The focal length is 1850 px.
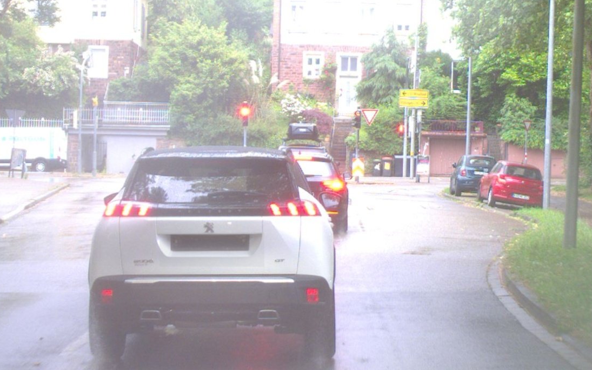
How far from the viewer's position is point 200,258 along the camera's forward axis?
487 inches

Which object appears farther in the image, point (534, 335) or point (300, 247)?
point (534, 335)

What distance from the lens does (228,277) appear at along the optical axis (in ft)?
40.7

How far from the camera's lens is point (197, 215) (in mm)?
12498

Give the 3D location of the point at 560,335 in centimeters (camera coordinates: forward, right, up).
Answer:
(1545, 221, -125)

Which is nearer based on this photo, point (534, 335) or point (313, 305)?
point (313, 305)

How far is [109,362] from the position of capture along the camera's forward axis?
490 inches

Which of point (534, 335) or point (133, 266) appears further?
point (534, 335)

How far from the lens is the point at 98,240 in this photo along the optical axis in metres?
12.5

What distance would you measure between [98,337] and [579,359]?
3.58 m

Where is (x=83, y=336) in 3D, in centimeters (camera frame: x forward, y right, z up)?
(1238, -141, -100)

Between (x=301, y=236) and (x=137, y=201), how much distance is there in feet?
3.68

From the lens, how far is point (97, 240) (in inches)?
502

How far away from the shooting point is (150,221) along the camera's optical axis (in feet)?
40.7

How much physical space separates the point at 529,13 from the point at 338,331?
40546 millimetres

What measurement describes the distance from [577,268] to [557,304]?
133 inches

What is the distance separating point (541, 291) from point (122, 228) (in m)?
7.03

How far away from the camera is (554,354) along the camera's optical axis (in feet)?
45.2

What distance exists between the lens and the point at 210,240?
12445mm

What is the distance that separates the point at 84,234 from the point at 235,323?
1.18 meters

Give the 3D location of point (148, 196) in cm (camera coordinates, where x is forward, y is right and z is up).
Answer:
(1256, -100, -8)
